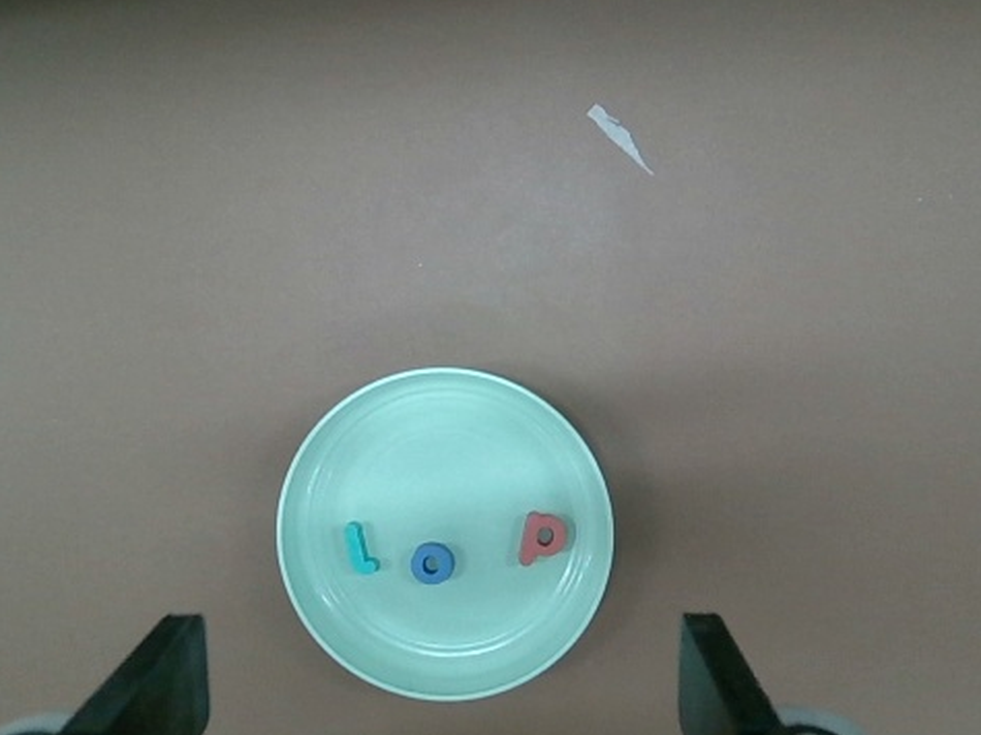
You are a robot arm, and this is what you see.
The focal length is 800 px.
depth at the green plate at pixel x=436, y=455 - 19.2 inches
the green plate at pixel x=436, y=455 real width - 7.8 inches
